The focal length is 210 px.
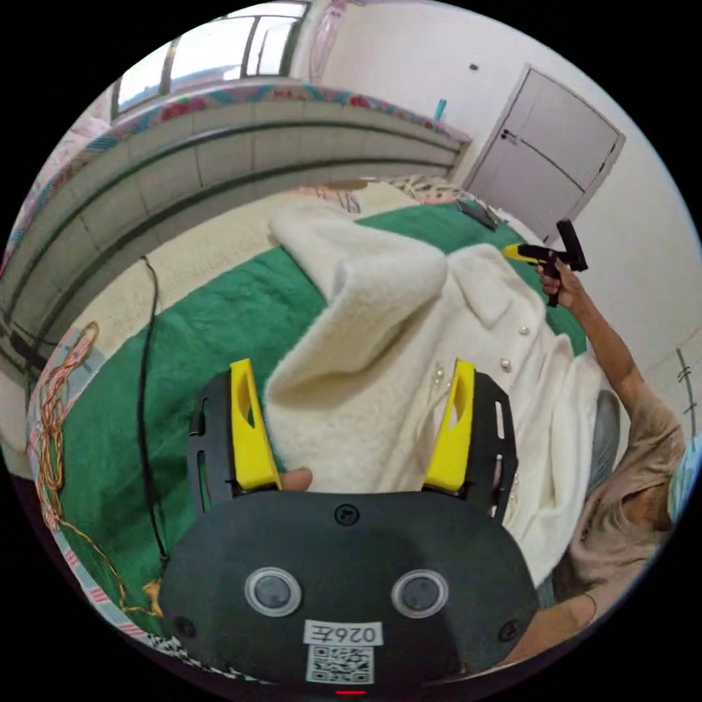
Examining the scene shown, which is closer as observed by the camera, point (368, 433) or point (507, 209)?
point (368, 433)

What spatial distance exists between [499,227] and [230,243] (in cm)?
83.2

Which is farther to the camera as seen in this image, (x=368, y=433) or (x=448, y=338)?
(x=448, y=338)

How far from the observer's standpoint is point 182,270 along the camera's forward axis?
229mm

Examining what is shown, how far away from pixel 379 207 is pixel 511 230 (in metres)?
0.602

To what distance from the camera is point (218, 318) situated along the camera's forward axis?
0.637 feet

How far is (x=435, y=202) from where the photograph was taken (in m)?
0.499

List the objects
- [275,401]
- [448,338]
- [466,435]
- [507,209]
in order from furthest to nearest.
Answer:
1. [507,209]
2. [448,338]
3. [275,401]
4. [466,435]

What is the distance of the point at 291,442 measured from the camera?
0.506ft

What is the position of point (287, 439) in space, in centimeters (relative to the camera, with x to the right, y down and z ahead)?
(-5.4, 6.7, 15.5)

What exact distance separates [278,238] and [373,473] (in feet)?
1.090

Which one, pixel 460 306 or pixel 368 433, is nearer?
pixel 368 433

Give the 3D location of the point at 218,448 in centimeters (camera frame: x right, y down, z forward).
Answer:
(-5.3, 3.6, 6.5)

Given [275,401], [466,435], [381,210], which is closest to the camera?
[466,435]

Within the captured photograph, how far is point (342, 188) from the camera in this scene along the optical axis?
0.416m

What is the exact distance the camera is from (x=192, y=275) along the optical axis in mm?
229

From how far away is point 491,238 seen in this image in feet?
1.544

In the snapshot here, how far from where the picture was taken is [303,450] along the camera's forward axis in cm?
15.3

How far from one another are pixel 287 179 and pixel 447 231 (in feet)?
2.383

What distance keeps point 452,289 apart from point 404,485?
0.850 ft

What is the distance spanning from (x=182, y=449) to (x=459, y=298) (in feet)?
1.258

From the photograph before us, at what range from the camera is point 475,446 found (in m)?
0.068

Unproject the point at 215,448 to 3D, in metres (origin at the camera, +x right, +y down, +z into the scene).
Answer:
(-0.055, 0.036, 0.065)
